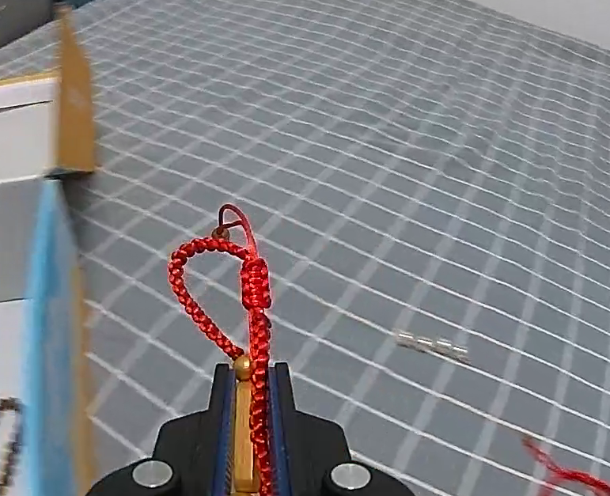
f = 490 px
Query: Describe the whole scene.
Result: A dark gripper is holding a looped, braided red cord with gold-coloured parts over a grey checked cloth. Open boxes stand along the left side, one with a blue edge. A small clear or silvery item lies on the cloth to the right, and a bit of red string shows in the lower right corner.
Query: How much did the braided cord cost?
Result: The photo can't tell me that.
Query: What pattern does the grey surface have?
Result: It has a grid of pale crossing lines, like a plaid or check.
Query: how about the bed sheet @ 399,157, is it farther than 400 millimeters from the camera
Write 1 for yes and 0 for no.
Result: 1
